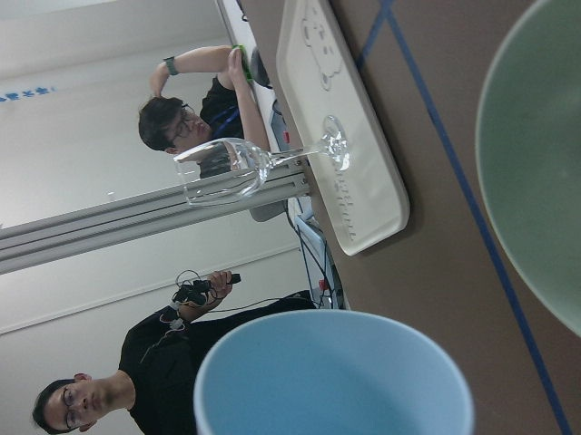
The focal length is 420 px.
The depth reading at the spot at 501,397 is 344 millimetres.
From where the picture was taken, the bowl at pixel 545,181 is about 201 millimetres away.
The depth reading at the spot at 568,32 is 159 millimetres.
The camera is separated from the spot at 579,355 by 253 millimetres.
